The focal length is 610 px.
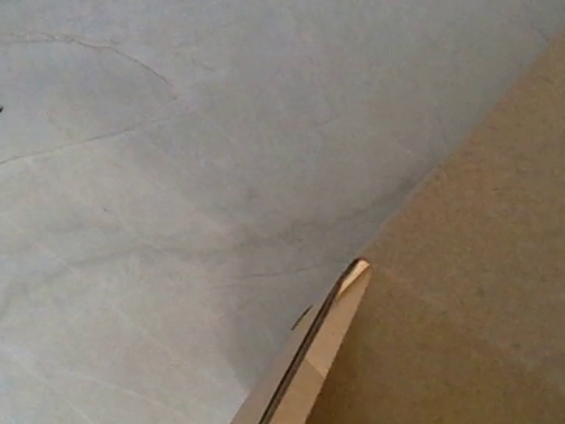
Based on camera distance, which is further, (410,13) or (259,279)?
(410,13)

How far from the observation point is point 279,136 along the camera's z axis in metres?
0.24

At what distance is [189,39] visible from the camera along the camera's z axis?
240mm

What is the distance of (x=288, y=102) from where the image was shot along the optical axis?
245mm

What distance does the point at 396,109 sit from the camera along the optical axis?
253 mm

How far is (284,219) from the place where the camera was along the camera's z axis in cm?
24.1

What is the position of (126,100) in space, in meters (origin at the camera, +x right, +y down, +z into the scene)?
(-0.060, -0.042, 0.234)

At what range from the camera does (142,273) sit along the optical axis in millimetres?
229

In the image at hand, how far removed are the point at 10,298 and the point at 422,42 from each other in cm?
19.1

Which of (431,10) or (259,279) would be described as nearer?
(259,279)

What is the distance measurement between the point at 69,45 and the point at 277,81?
3.19 inches

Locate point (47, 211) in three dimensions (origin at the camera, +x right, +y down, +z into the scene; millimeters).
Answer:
(-88, 0, 225)

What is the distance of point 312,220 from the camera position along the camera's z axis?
0.797 ft

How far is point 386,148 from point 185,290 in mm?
98

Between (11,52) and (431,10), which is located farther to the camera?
(431,10)

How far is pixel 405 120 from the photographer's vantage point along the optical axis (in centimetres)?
25.3

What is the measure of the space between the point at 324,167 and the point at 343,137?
0.01m

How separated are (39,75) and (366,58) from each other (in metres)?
0.13

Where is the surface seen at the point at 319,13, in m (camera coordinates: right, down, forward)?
(0.014, -0.078, 0.251)

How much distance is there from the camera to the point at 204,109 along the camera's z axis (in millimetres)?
239

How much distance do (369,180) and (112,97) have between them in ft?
0.34
